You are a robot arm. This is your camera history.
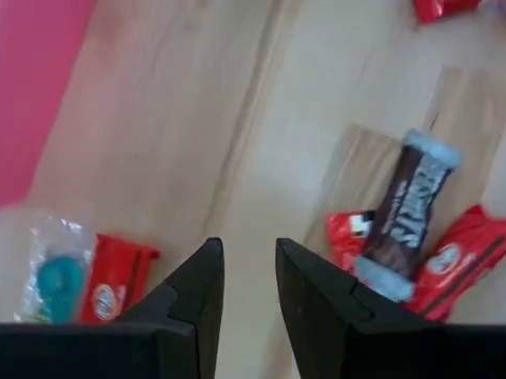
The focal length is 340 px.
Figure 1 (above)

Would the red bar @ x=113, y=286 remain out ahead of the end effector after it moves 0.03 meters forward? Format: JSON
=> {"answer": true}
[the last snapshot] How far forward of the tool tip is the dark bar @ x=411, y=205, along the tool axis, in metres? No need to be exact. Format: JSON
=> {"answer_m": 0.07}
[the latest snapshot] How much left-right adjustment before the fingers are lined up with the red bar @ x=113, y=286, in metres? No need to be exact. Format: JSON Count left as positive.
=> {"left_m": 0.07}
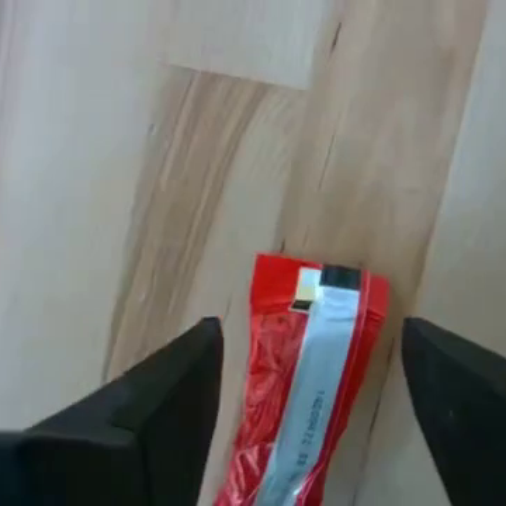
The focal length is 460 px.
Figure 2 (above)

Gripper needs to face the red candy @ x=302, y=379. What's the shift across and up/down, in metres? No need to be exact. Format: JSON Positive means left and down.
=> {"left_m": 0.00, "down_m": 0.01}
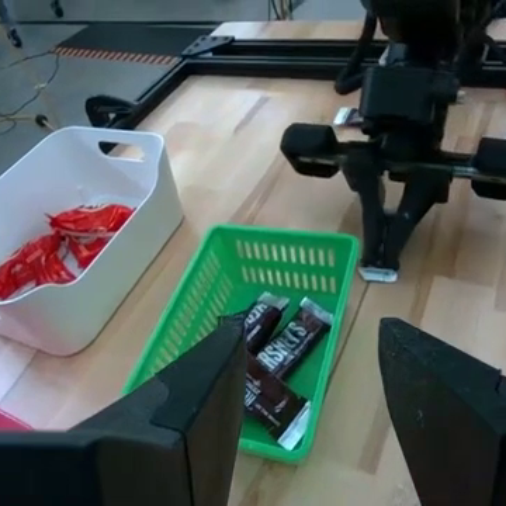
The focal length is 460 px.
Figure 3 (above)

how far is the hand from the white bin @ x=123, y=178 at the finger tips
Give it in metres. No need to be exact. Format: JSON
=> {"answer_m": 0.40}
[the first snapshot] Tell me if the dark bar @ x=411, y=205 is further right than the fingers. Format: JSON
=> {"answer": true}
